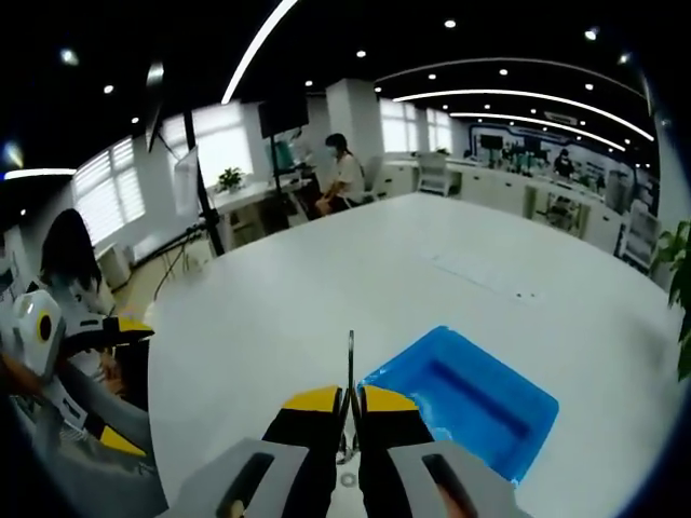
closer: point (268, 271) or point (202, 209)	point (268, 271)
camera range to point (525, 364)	0.218 m
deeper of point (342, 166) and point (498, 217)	point (342, 166)
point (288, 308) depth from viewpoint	0.381 m
